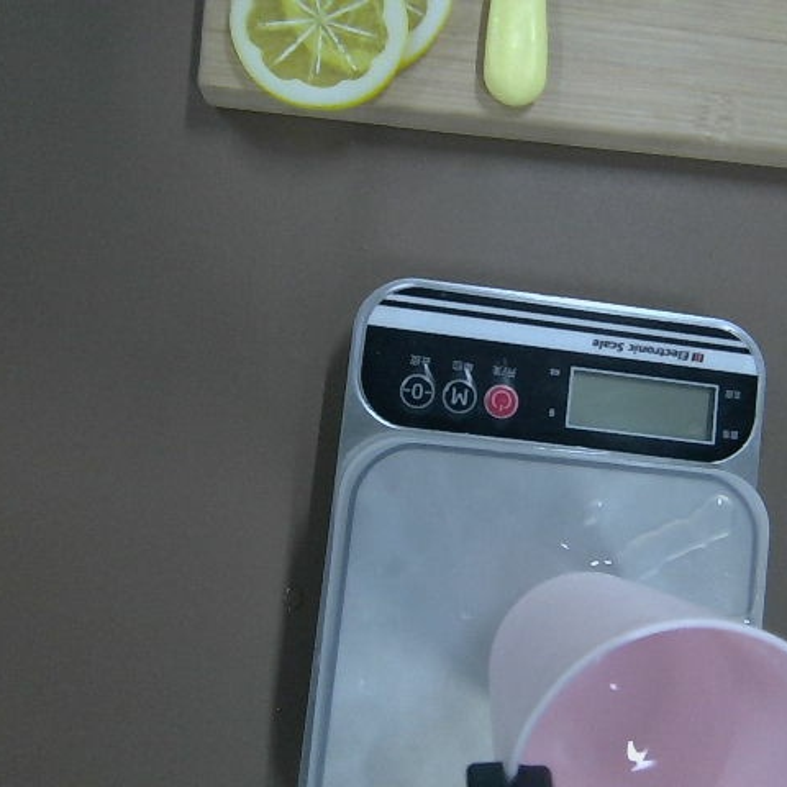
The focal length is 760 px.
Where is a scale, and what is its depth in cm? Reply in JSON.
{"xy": [535, 438], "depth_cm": 26.2}
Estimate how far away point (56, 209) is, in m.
0.267
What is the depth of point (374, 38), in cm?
25.8
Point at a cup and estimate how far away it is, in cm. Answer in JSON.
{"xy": [651, 714], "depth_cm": 22.5}
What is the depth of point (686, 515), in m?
0.251
